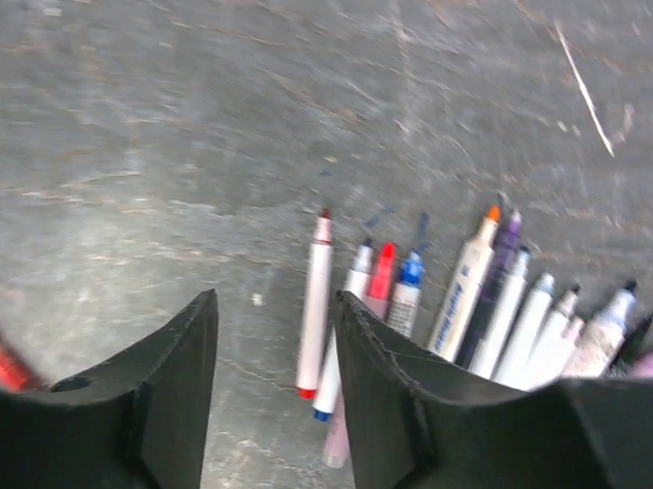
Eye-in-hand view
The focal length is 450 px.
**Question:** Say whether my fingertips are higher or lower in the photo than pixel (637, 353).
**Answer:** higher

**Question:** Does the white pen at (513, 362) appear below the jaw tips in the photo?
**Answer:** yes

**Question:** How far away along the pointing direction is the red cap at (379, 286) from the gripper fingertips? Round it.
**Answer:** 4 cm

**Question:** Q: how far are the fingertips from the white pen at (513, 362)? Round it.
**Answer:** 13 cm

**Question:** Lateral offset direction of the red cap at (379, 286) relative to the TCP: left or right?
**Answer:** right

